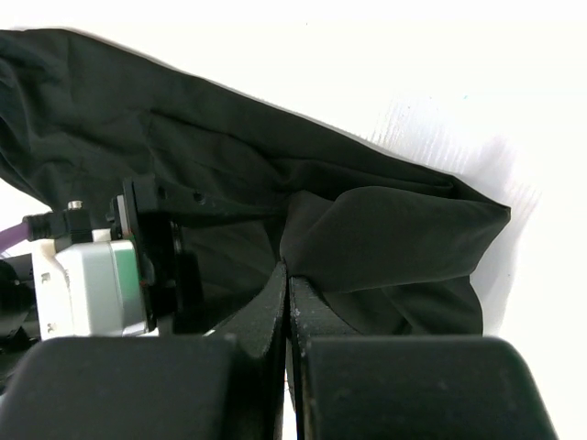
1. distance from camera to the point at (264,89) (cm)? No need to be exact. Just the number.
32
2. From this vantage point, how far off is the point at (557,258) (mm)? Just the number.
244
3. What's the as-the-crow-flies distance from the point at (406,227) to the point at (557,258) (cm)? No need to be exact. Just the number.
13
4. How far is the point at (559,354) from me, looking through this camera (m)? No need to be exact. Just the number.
0.26
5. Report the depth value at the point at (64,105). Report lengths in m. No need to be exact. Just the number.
0.44
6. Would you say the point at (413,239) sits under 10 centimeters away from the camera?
No
